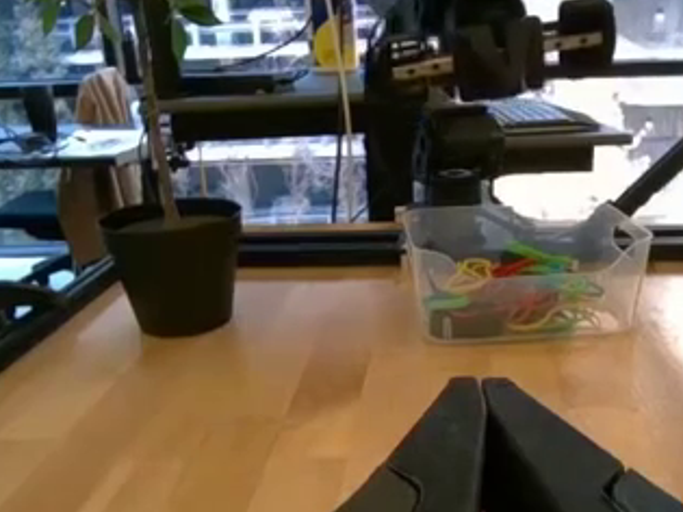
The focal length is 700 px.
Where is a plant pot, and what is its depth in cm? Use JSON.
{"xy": [174, 259], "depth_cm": 57.2}
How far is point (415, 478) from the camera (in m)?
0.073
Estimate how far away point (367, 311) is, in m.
0.654
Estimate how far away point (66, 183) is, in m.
2.629
